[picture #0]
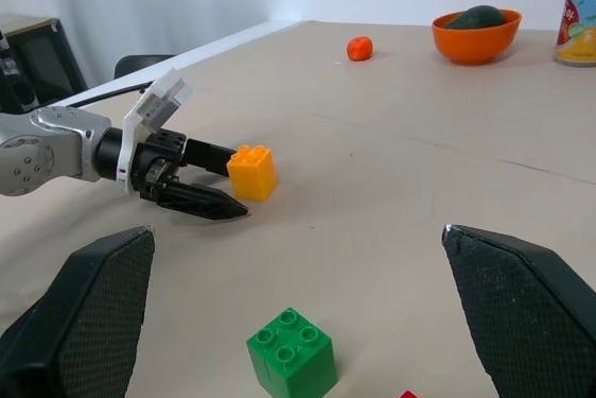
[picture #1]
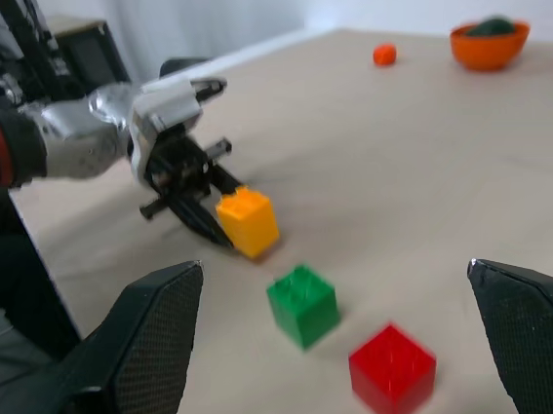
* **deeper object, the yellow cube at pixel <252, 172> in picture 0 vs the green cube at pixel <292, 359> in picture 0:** the yellow cube
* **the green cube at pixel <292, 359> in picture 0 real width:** 4.6 cm
